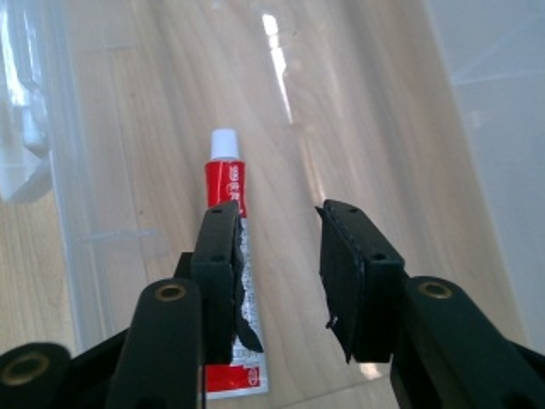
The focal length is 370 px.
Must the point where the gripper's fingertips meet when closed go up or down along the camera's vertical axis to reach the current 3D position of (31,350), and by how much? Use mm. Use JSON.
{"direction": "down", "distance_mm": 17}

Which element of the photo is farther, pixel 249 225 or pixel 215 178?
pixel 249 225

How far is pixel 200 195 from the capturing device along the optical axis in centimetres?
20.2

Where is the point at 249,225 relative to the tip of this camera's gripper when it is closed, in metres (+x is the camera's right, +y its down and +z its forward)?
(-0.015, 0.005, 0.092)

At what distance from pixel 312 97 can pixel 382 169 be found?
0.198ft

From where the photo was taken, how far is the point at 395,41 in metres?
0.245

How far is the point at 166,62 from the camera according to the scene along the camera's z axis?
211 millimetres

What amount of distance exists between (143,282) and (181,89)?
0.110 m

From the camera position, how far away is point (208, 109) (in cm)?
21.1

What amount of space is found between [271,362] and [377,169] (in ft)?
0.412

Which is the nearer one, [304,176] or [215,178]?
[215,178]

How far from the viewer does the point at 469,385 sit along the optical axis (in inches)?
2.01

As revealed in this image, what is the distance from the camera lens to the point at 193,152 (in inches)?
8.08

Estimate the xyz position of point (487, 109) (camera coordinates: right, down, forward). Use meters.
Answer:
(0.140, -0.062, 0.249)

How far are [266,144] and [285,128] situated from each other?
0.015 m

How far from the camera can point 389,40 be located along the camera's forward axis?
0.244 metres

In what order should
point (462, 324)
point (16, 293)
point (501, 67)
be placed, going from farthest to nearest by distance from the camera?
point (501, 67), point (16, 293), point (462, 324)

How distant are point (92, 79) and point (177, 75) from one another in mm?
47

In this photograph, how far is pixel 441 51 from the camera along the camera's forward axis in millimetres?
250

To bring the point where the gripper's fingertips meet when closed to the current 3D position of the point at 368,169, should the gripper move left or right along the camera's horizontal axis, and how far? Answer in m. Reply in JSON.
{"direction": "right", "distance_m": 0.055}

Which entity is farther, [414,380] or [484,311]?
[484,311]

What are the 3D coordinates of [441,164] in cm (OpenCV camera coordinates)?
(10.5, -2.5, 23.5)

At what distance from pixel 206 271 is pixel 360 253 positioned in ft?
0.105

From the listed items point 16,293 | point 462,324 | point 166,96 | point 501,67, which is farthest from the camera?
point 501,67

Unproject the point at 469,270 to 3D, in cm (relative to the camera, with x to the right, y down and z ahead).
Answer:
(11.7, 3.9, 22.7)

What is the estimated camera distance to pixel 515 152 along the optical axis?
247mm

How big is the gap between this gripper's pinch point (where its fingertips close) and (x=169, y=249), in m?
0.100
